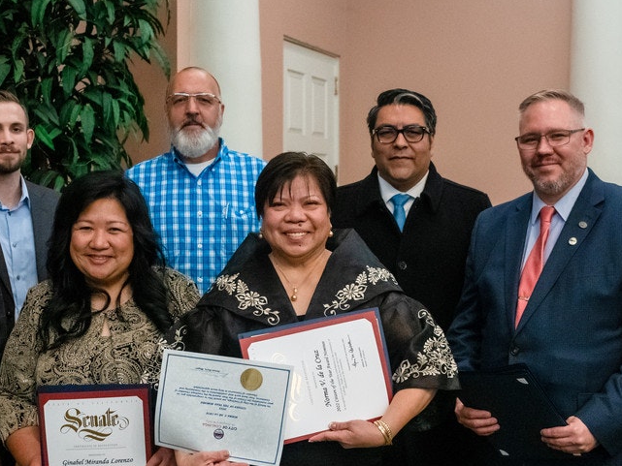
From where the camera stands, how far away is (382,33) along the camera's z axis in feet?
20.4

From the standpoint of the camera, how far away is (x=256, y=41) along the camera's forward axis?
468 cm

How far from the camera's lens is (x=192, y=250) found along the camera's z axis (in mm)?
2771

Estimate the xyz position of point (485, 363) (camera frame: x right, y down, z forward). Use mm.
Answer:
(499, 374, 2305)

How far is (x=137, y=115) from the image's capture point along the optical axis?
361 centimetres

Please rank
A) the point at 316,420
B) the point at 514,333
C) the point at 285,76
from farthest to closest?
1. the point at 285,76
2. the point at 514,333
3. the point at 316,420

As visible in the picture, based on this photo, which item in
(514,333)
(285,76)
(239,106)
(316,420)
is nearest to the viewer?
(316,420)

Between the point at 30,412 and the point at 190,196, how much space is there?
1.07m

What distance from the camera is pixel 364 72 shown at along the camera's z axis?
6.31 m

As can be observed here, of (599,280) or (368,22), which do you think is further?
(368,22)

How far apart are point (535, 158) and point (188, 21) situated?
10.0 ft

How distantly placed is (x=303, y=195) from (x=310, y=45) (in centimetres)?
416

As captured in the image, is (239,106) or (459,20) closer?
(239,106)

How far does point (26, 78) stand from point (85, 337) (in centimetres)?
184

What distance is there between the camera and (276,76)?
552cm

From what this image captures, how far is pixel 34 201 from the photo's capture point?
9.49ft

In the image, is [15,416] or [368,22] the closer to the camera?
[15,416]

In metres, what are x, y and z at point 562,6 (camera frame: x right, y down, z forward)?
(1.74, -1.57, 5.65)

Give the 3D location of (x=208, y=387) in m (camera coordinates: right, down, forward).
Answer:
(-0.22, 0.33, 1.72)

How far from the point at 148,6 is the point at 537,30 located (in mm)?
3206

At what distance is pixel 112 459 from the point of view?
6.02 feet

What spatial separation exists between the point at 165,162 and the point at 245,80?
5.76 feet

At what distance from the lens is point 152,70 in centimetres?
478
